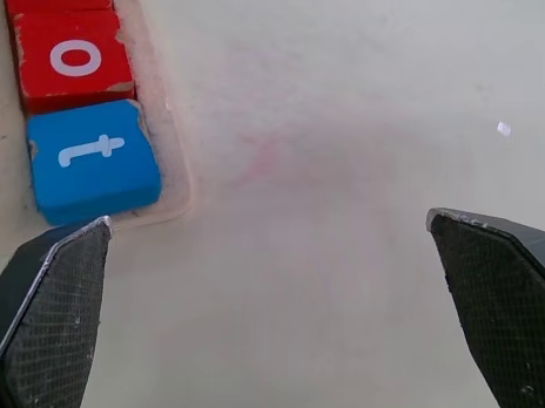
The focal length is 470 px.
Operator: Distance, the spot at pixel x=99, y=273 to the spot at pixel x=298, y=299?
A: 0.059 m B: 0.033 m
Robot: A
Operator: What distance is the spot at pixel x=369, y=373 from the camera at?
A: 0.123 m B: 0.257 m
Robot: A
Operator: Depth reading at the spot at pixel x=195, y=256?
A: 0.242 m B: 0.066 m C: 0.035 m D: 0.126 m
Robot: D
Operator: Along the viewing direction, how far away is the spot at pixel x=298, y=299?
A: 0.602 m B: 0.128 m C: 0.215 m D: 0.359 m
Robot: B
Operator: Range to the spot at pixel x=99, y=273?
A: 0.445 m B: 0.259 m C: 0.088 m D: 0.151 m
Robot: C
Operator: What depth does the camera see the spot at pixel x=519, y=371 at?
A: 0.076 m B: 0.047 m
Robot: A
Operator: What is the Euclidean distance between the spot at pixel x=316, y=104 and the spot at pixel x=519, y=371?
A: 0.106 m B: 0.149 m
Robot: A
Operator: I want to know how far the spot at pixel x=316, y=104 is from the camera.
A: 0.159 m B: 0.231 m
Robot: A
